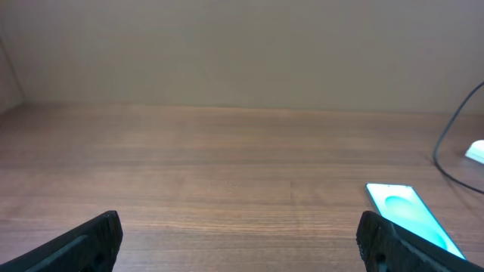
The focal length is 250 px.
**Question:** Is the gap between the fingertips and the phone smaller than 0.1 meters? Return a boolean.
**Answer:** false

